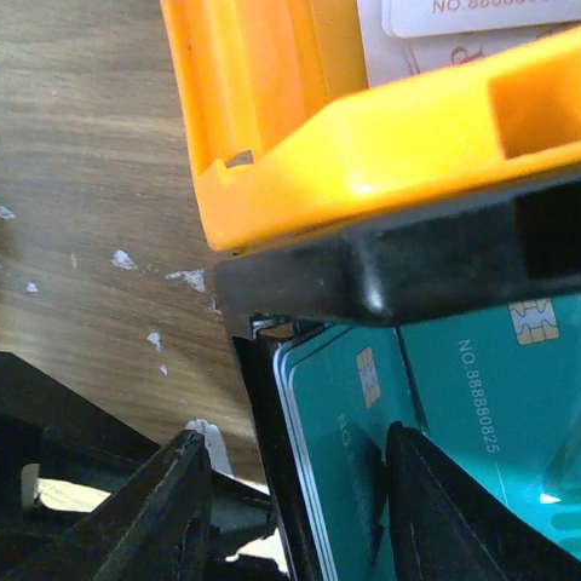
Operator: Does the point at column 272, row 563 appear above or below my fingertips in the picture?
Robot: Below.
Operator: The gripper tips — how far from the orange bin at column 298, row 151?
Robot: 68 millimetres.
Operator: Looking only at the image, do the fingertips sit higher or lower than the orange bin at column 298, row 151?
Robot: Lower.
